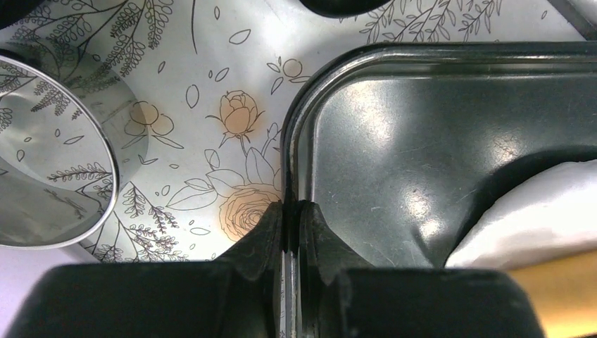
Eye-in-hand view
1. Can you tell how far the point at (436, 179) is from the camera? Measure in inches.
approximately 6in
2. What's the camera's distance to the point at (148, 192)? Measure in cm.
approximately 14cm
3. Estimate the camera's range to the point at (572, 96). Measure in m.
approximately 0.14m
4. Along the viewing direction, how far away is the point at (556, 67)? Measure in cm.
approximately 13cm
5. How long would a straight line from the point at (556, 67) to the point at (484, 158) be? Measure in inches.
approximately 2in
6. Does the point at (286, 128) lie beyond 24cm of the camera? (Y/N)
N
